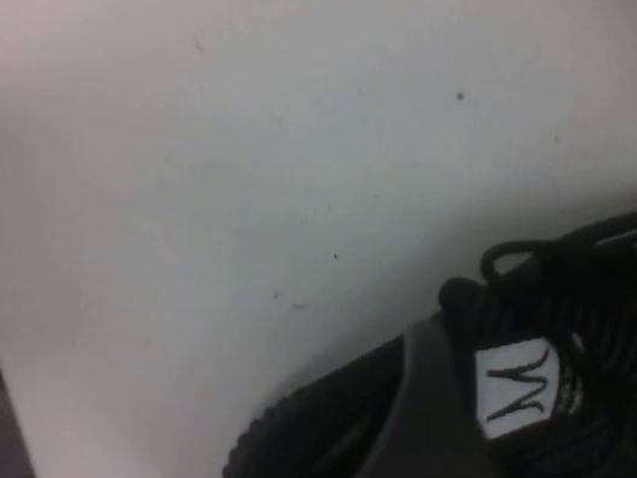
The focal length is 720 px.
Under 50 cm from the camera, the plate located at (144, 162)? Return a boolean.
I can't tell, because I don't see any plate.
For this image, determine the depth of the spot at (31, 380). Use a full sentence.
The picture puts the spot at (31, 380) at a depth of 32.4 cm.
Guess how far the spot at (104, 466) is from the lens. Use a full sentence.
In camera coordinates, the spot at (104, 466) has a depth of 30.7 cm.
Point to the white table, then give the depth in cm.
(244, 120), 35.0 cm
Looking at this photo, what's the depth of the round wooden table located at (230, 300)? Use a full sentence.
I don't see any round wooden table in this image.
